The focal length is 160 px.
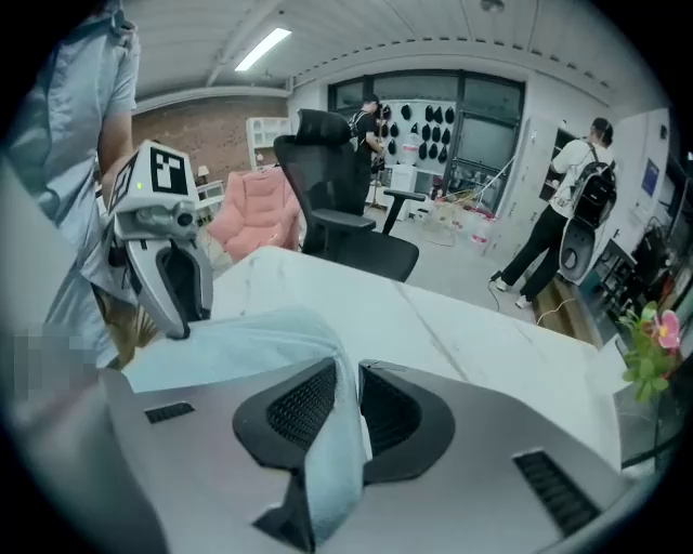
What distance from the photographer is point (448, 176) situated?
209.3cm

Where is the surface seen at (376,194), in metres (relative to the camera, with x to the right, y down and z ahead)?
(0.507, -1.527, 2.691)

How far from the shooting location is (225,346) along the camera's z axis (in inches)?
5.37

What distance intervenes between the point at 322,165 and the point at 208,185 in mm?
3214

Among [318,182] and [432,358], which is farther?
[318,182]

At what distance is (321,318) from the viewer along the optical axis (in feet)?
0.571

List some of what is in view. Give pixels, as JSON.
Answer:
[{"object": "towel", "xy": [325, 433]}]

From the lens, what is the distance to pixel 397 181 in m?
2.143

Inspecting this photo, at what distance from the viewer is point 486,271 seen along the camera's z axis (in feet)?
5.105

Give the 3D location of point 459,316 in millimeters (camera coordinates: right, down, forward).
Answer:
(138, 45, 176)

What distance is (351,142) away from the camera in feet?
2.527

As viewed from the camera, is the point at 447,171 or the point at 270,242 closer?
the point at 270,242

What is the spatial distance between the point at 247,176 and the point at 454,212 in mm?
2437

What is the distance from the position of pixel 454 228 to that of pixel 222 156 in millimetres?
4449

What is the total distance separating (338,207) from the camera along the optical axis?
83.9 centimetres

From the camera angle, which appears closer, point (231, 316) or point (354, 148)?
point (231, 316)

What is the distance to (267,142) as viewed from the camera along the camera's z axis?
272.1cm

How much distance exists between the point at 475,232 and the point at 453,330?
234.0cm
